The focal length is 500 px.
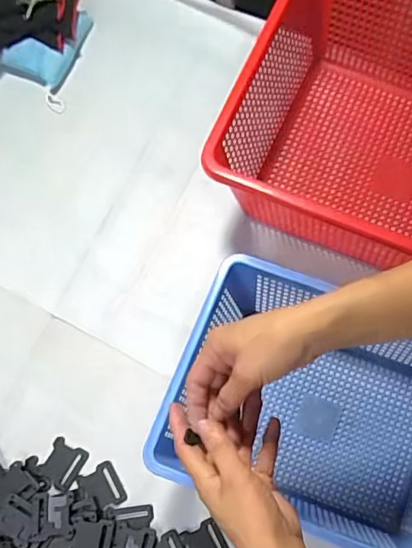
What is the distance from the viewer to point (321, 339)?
0.356 metres

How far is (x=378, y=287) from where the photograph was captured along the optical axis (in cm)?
35.2

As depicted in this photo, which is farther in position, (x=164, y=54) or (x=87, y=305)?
(x=164, y=54)

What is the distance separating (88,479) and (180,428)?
0.227 metres

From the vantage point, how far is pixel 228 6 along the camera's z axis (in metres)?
0.796

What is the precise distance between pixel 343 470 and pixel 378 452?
0.046 meters

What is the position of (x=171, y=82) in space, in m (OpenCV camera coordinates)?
(-0.039, -0.244, 0.766)

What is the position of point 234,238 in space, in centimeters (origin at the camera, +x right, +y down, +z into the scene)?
(4.0, -3.7, 66.0)

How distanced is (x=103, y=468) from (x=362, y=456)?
30.2 centimetres

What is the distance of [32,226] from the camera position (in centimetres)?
70.1

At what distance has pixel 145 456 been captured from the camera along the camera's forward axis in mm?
467

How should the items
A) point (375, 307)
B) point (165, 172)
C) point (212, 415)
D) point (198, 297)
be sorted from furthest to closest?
1. point (165, 172)
2. point (198, 297)
3. point (212, 415)
4. point (375, 307)

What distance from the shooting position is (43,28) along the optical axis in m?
0.752

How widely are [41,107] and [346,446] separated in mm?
599

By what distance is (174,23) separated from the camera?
0.781 metres

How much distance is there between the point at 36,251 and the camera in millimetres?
682

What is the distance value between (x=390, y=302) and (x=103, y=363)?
0.381 metres

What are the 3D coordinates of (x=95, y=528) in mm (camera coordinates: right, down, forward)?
(-123, 285, 521)

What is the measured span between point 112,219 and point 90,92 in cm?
18.7

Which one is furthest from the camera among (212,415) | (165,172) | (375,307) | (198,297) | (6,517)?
(165,172)

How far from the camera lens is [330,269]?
0.637m

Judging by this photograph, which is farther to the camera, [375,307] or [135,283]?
[135,283]

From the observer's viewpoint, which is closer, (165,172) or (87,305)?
(87,305)
